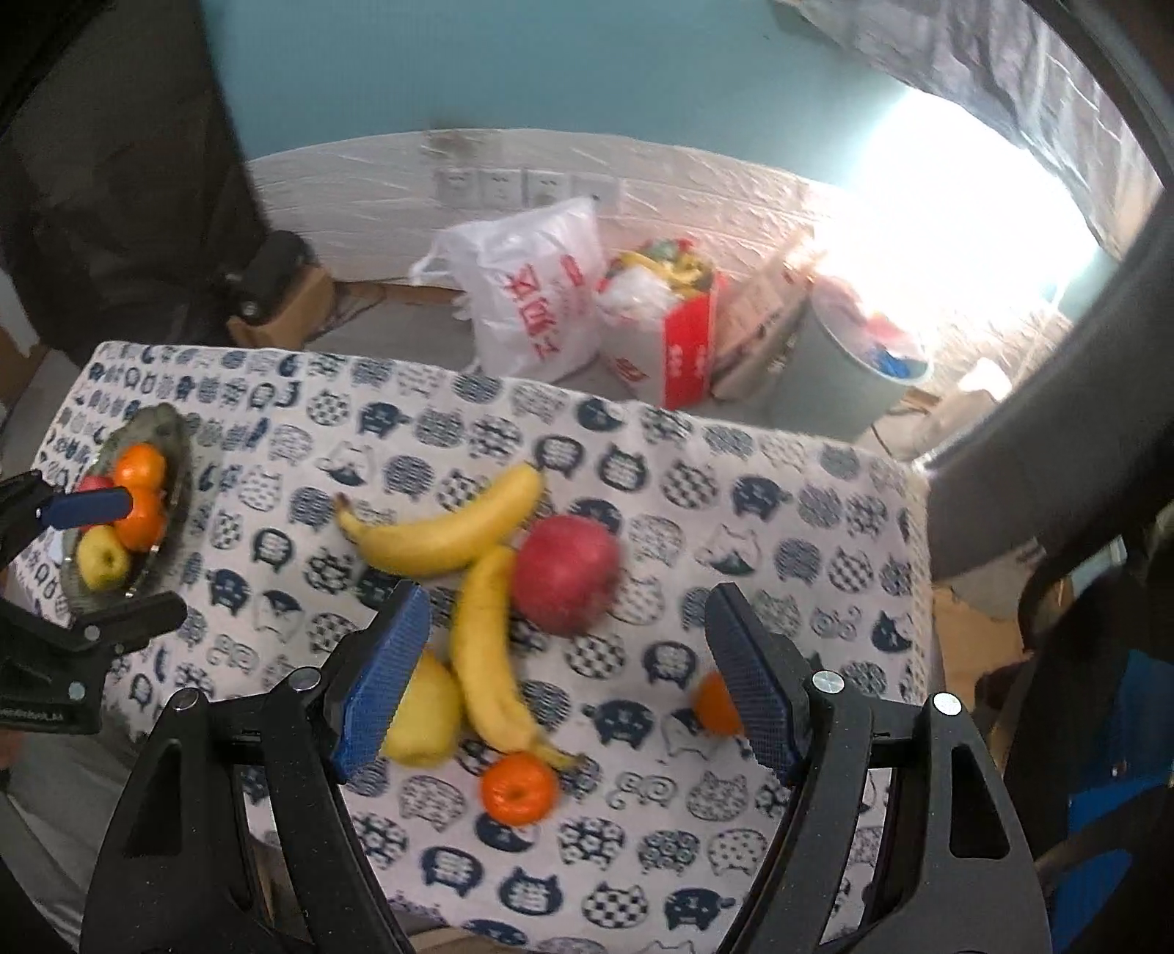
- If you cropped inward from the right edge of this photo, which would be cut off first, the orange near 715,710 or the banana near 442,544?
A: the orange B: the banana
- A: the orange
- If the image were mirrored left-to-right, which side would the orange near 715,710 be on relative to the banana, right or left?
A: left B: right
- A: left
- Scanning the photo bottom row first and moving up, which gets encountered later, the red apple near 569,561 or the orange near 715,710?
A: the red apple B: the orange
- A: the red apple
